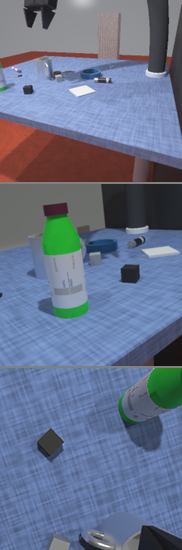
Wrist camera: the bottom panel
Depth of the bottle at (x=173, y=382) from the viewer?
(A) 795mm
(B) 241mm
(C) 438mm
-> B
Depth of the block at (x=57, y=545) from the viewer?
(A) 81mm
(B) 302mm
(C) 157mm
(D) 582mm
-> B
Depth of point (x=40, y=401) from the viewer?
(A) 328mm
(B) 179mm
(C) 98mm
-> A
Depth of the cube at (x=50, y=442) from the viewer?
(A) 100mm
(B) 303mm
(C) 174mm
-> B
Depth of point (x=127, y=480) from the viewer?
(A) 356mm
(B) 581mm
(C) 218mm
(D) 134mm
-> A
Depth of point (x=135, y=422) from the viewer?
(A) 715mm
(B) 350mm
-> B
